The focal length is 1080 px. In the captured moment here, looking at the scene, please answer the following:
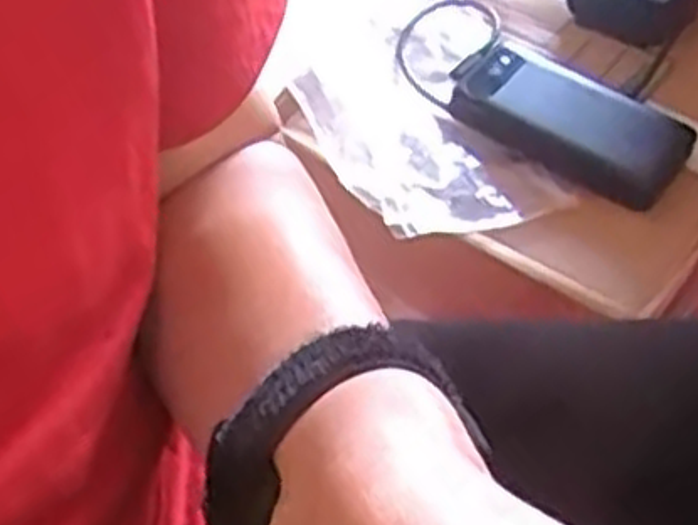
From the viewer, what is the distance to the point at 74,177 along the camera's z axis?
0.847ft

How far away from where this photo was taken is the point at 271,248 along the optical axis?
11.73 inches

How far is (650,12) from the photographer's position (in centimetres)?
77.8

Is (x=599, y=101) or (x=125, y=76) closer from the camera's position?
(x=125, y=76)

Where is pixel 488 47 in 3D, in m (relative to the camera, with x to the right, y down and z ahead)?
(0.099, -0.153, 0.779)

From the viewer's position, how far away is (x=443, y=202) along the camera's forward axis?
2.323 feet

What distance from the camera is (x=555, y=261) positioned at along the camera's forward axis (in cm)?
69.0

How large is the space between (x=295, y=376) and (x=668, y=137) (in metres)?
0.549

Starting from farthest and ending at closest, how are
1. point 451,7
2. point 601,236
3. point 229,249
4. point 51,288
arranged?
point 451,7 → point 601,236 → point 229,249 → point 51,288

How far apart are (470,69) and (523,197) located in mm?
103

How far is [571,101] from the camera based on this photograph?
0.740 metres

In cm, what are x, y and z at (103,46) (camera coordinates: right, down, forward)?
(-5.9, -5.2, 25.6)

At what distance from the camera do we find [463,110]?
2.454ft

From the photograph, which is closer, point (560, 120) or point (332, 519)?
point (332, 519)

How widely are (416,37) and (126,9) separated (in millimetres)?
570

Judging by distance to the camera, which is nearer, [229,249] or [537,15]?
[229,249]

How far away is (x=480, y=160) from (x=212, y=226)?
0.441 meters

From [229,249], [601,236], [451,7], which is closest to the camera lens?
[229,249]

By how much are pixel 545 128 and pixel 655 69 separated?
0.114 metres

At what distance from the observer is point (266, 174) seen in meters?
0.331

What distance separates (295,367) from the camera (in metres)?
0.238

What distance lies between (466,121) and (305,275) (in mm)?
477

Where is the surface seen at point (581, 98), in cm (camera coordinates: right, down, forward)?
(15.6, -11.1, 73.9)
